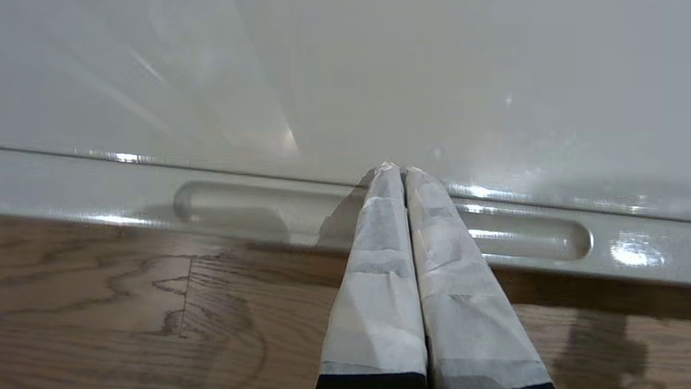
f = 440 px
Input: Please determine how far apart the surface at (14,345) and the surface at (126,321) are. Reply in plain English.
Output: The segment joining the surface at (14,345) and the surface at (126,321) has a length of 6.2 in.
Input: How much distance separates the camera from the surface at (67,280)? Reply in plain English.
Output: Along the camera's viewing axis, the surface at (67,280) is 22.1 in out.
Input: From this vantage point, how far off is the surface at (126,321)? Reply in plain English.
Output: From the lens, the surface at (126,321) is about 21.5 in away.
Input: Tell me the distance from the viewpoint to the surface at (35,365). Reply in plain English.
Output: As far as I can tell, the surface at (35,365) is 21.9 in from the camera.
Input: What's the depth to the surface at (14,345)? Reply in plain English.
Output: In camera coordinates, the surface at (14,345) has a depth of 22.1 in.
